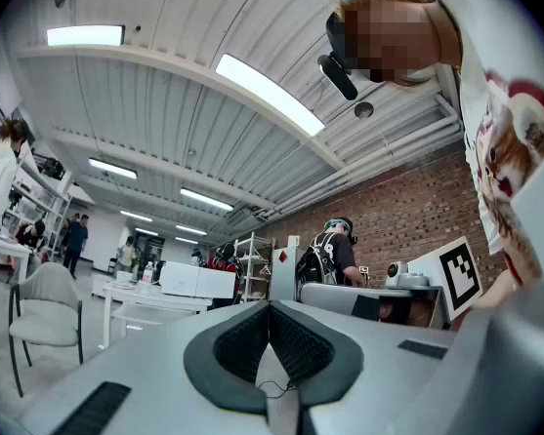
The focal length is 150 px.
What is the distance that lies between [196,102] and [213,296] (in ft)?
7.420

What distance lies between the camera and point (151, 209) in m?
4.360

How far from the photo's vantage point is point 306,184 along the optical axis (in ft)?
10.068

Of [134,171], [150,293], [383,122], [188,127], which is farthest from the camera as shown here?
[134,171]

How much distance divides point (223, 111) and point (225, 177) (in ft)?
4.771

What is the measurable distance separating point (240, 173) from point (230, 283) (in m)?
2.212

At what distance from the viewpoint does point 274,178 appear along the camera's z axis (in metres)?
2.978

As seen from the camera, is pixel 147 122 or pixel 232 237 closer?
pixel 147 122

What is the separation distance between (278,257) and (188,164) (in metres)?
2.471

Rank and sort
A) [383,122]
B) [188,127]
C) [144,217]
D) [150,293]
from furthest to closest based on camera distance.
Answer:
[144,217] → [188,127] → [383,122] → [150,293]

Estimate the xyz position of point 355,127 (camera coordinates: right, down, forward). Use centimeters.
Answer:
(114.3, -124.3, 171.3)

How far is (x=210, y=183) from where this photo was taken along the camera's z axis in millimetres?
2928

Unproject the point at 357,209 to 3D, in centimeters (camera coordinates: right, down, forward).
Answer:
(134.6, -14.3, 214.2)

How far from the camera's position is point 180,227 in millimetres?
4812

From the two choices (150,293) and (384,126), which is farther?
(384,126)

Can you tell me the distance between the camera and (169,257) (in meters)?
4.695

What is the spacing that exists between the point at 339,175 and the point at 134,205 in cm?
609.3

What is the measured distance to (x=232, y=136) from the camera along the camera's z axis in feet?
6.736

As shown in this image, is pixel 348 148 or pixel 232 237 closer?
pixel 348 148

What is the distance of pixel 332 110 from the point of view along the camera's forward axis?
157.1 cm

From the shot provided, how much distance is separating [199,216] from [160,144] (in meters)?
2.816

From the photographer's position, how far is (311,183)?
3.022m

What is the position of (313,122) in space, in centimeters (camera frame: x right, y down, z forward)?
(44.1, -100.1, 138.9)
